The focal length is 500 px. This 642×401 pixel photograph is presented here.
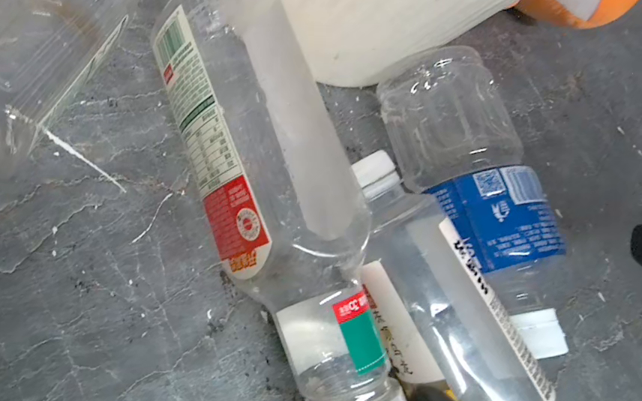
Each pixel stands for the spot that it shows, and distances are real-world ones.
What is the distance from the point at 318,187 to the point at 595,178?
0.34 metres

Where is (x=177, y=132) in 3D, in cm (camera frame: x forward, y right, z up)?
(26.0, -7.7, 3.4)

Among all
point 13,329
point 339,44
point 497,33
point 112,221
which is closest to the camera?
point 13,329

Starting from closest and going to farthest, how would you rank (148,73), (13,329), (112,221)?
1. (13,329)
2. (112,221)
3. (148,73)

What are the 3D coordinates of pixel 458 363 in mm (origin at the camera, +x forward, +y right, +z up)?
(261, 54, -65)

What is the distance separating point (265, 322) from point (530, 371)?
0.376 feet

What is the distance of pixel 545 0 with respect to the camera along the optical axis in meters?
0.47

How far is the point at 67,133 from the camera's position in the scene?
22.0 cm

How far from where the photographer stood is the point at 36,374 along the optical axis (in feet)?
0.61

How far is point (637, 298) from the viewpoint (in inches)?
18.05

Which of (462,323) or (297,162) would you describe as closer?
(297,162)

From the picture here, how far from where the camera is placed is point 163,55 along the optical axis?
0.763 feet

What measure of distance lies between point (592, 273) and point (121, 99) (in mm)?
353

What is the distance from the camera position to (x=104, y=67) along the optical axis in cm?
24.4

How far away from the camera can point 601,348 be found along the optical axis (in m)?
0.41

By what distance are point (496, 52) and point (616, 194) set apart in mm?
140

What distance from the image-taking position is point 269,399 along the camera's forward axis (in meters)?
0.25

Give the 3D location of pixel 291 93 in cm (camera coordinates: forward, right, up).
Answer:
(23.1, -1.5, 4.6)

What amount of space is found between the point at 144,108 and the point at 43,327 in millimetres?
116

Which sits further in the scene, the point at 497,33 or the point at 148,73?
the point at 497,33

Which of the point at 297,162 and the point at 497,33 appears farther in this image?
the point at 497,33

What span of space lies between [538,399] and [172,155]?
19.1 centimetres

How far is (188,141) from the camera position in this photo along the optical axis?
0.23 metres
